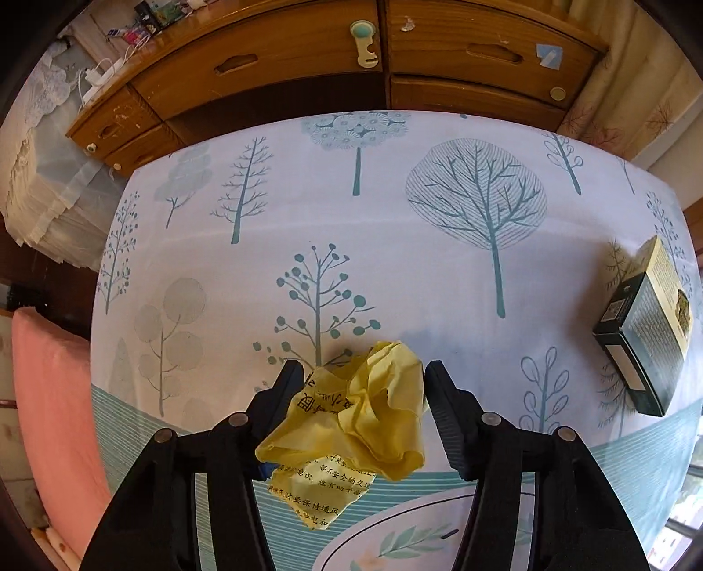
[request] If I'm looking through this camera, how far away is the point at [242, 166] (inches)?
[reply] around 6.9 inches
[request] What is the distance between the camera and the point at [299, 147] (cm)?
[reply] around 17.2 centimetres
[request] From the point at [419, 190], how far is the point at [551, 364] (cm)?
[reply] around 13.0 centimetres
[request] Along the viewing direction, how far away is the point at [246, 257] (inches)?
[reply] around 6.2 inches
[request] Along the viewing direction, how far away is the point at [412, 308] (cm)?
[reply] around 13.9 centimetres
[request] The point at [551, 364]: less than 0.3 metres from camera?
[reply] yes
